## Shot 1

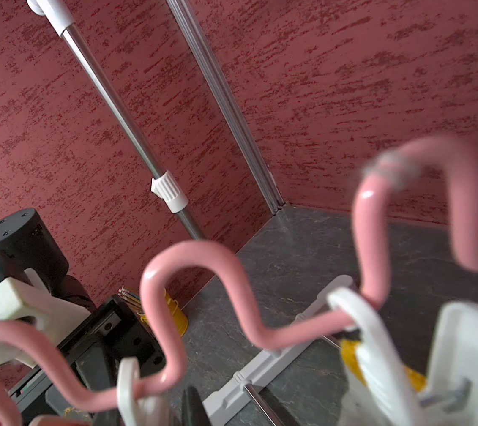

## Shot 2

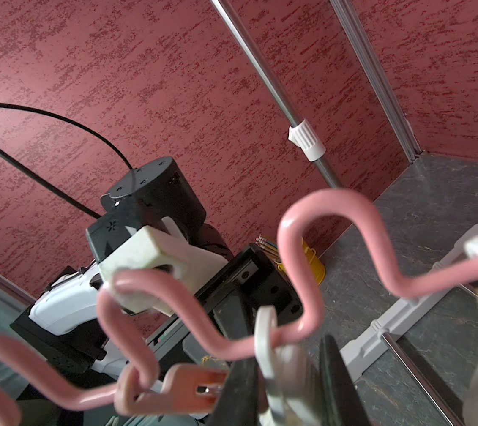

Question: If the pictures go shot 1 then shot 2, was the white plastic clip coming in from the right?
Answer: No

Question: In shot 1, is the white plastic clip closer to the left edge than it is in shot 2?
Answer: Yes

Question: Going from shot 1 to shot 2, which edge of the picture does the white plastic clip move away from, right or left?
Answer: Left

